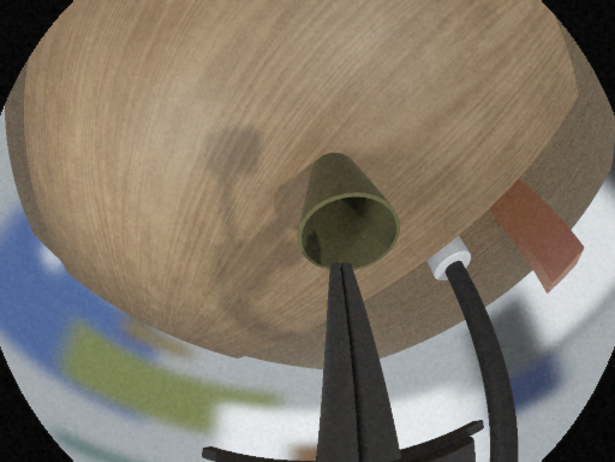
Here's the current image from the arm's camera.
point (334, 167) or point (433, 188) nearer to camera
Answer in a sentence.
Out of point (334, 167) and point (433, 188), closest to the camera is point (334, 167).

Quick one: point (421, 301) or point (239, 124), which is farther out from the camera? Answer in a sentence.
When point (239, 124) and point (421, 301) are compared by camera distance, the farther is point (421, 301).

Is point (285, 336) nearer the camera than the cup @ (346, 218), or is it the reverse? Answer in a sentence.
Weighing point (285, 336) against the cup @ (346, 218) for camera distance, the nearer is the cup @ (346, 218).

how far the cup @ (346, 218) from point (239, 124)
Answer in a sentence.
Going straight from the cup @ (346, 218) to point (239, 124) covers 15.6 cm.

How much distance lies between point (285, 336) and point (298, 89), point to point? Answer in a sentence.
The distance separating point (285, 336) and point (298, 89) is roughly 62.2 cm.

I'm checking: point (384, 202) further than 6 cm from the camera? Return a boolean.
True

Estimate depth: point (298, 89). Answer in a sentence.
The range from the camera to point (298, 89) is 17.1 cm.

